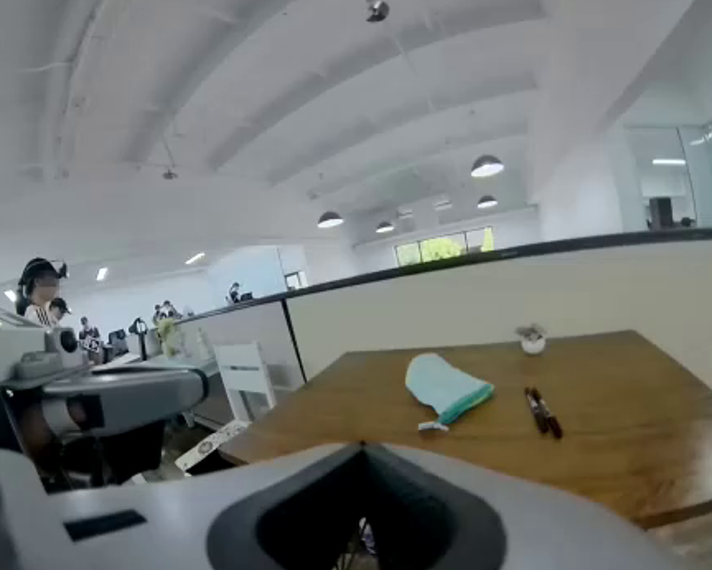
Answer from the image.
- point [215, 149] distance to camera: 3495 millimetres.
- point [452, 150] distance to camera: 4430 millimetres.
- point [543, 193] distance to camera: 4003 millimetres.
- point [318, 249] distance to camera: 5899 millimetres.
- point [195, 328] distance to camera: 1517 millimetres.
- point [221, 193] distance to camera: 4553 millimetres.
